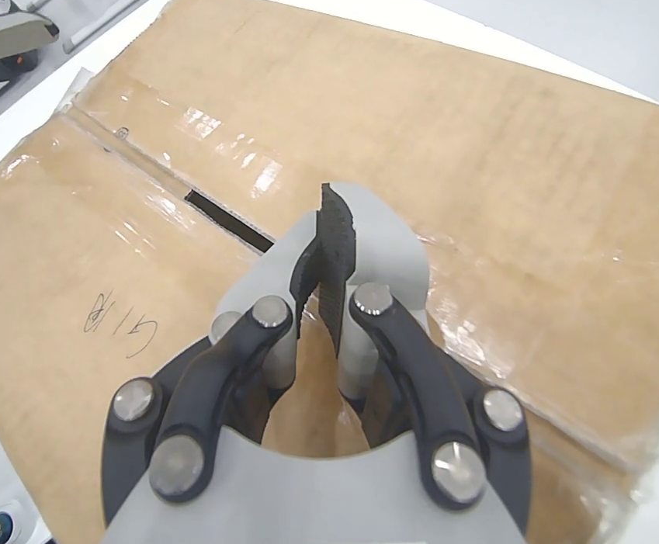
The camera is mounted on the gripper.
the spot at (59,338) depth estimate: 15.3 cm.
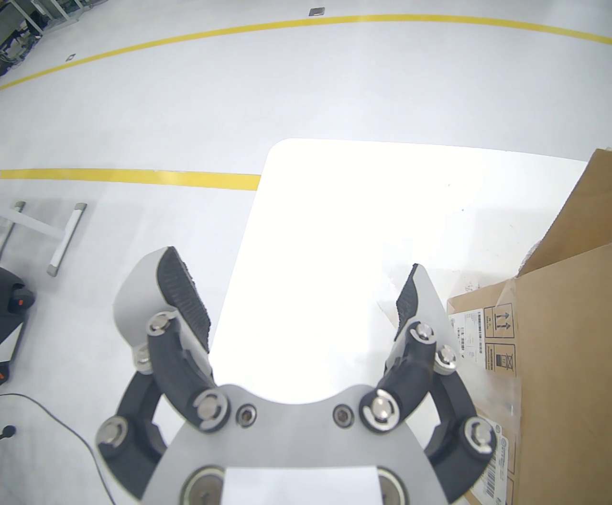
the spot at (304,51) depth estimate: 151.4 cm.
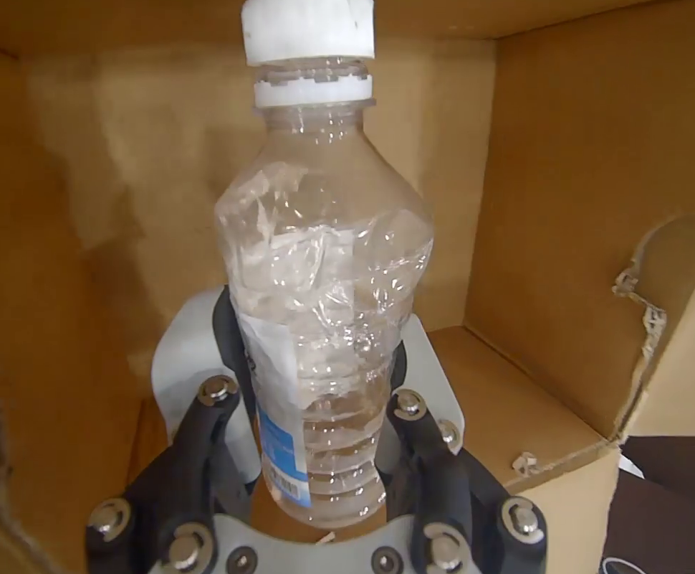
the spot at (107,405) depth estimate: 18.2 cm.
